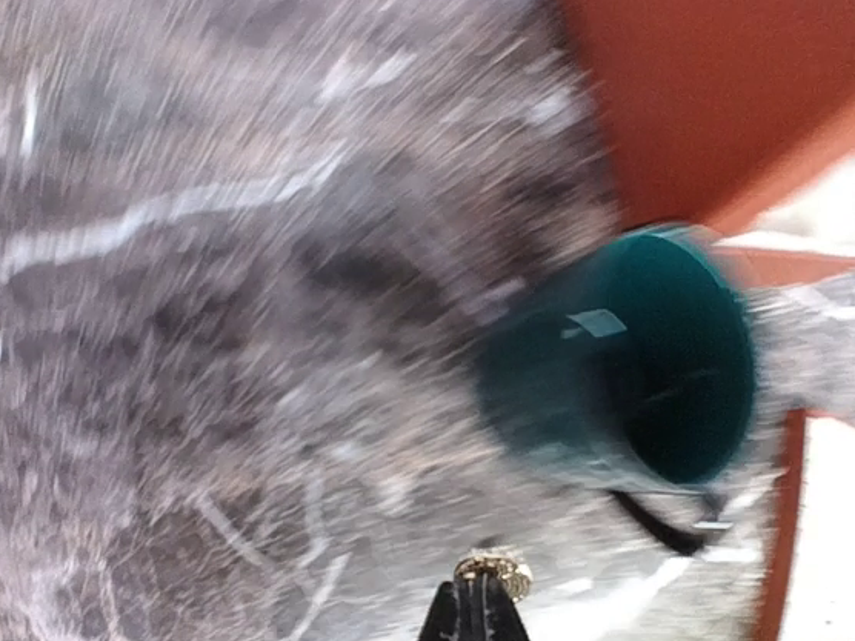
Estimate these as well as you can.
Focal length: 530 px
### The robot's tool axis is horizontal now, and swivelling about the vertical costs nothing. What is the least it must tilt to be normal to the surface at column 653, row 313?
0°

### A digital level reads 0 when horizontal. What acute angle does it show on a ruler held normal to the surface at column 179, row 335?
90°

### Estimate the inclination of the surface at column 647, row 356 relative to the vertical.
5°

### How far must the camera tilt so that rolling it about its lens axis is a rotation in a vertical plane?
68°

